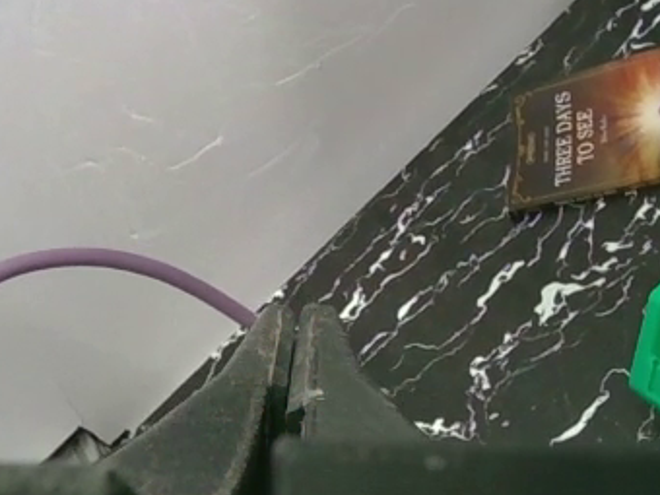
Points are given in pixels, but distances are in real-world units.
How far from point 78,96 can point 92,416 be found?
320mm

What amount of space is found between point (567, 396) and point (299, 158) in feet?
1.24

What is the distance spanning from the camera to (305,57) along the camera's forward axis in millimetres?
802

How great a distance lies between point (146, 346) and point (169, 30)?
12.14 inches

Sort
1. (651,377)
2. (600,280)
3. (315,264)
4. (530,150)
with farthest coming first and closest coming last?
(315,264) → (530,150) → (600,280) → (651,377)

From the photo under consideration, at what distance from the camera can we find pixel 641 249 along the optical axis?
628 mm

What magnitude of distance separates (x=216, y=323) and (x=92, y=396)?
0.459 feet

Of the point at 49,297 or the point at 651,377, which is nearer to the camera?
the point at 651,377

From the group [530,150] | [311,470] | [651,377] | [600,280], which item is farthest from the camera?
[530,150]

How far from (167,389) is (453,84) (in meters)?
0.43

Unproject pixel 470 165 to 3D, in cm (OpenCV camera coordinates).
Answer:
(13.4, -7.8, 79.9)

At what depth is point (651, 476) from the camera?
0.03m

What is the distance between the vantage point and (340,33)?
2.657ft

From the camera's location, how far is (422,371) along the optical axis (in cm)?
66.3

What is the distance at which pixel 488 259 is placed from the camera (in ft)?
2.31

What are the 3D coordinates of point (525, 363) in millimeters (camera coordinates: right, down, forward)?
(143, 85, 616)

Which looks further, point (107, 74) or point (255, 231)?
point (255, 231)

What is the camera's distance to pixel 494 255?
705mm

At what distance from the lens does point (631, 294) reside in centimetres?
60.7

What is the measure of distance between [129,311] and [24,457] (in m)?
0.17

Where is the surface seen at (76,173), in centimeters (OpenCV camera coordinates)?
(-22.1, -6.5, 73.8)

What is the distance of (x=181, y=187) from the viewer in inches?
31.10

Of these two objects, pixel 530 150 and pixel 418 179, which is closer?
pixel 530 150
